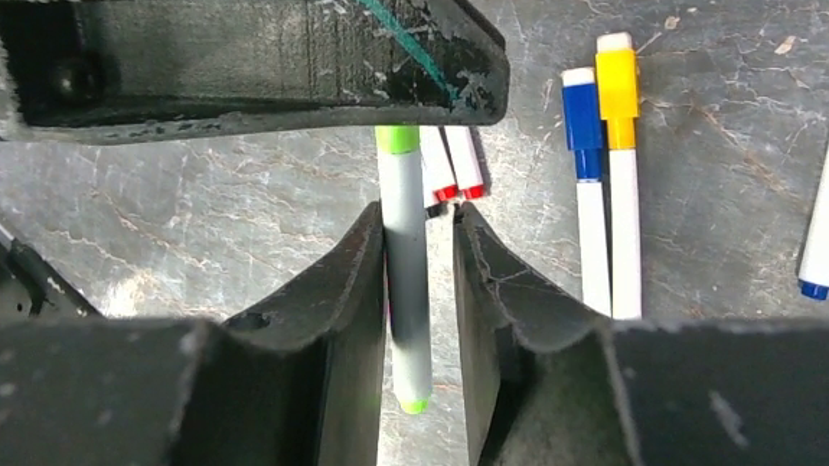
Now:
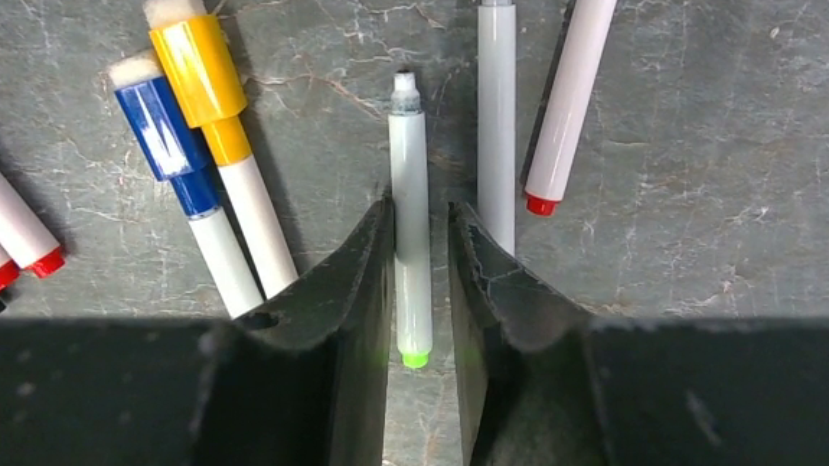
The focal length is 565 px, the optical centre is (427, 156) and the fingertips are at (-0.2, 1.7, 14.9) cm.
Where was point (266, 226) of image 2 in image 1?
[630, 202]
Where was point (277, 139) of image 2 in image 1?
[653, 145]
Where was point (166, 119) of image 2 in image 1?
[588, 109]
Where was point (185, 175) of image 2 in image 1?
[587, 149]
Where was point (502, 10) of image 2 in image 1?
out of view
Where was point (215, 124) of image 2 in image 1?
[618, 120]
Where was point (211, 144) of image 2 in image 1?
[610, 134]
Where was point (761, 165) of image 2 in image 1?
out of view
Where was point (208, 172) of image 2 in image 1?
[601, 152]
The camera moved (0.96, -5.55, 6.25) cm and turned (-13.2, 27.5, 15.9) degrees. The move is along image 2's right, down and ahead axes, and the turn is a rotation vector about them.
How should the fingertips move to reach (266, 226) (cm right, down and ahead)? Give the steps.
In image 1: (630, 202)
Lens distortion: small
Corrected for the turn = (630, 202) rotated by (13.2, -27.5, -15.9) degrees = (340, 53)
Shift in y = 53 − 226 = -173 px
Pixels from centre = 53 − 156 = -103 px
Depth = (focal length × move down − pixels from centre × move ahead) ÷ shift = (565 × (-5.55) − (-103) × 6.25) ÷ (-173) = (-3135.75 − (-643.75)) ÷ (-173) = -2492 ÷ (-173) = 14.4 cm
Right of the camera = (x − centre x) × depth ÷ focal length = (266 − 427) × 14.4 ÷ 565 = -4.1 cm
Down from the camera = (y − centre y) × depth ÷ focal length = (226 − 156) × 14.4 ÷ 565 = 1.8 cm
Offset = (right, down, depth) − fingertips = (-4.1, 1.8, 14.4) − (-0.2, 1.7, 14.9) = (-3.9, 0.1, -0.5) cm
Is that point where the fingertips would close? maybe
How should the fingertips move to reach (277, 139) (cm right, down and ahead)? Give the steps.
In image 1: (653, 145)
Lens distortion: small
Corrected for the turn = (653, 145) rotated by (13.2, -27.5, -15.9) degrees = (346, -7)
Shift in y = -7 − 139 = -146 px
Pixels from centre = -7 − 156 = -163 px
Depth = (focal length × move down − pixels from centre × move ahead) ÷ shift = (565 × (-5.55) − (-163) × 6.25) ÷ (-146) = (-3135.75 − (-1018.75)) ÷ (-146) = -2117 ÷ (-146) = 14.5 cm
Right of the camera = (x − centre x) × depth ÷ focal length = (277 − 427) × 14.5 ÷ 565 = -3.8 cm
Down from the camera = (y − centre y) × depth ÷ focal length = (139 − 156) × 14.5 ÷ 565 = -0.4 cm
Offset = (right, down, depth) − fingertips = (-3.8, -0.4, 14.5) − (-0.2, 1.7, 14.9) = (-3.6, -2.1, -0.4) cm
Is that point where the fingertips would close? maybe
